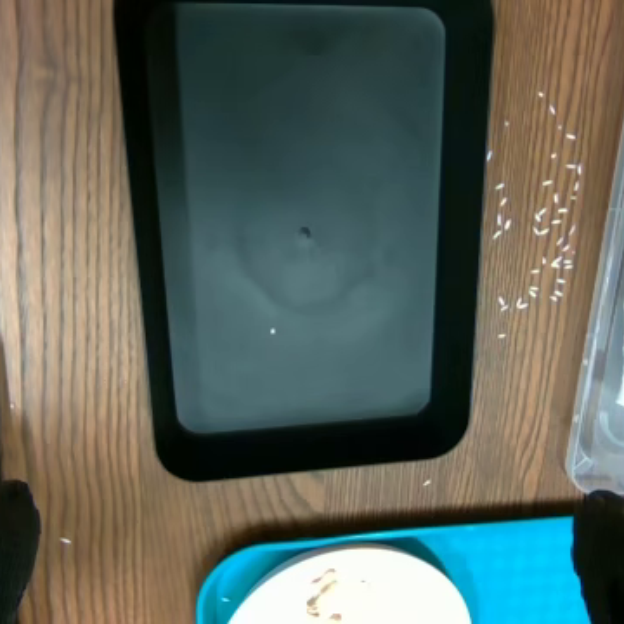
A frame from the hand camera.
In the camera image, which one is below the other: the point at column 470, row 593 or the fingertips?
The point at column 470, row 593.
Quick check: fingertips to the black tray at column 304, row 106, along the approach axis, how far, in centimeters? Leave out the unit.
26.4
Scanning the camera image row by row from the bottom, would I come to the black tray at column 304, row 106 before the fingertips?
No.
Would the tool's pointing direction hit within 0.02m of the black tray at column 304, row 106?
No.
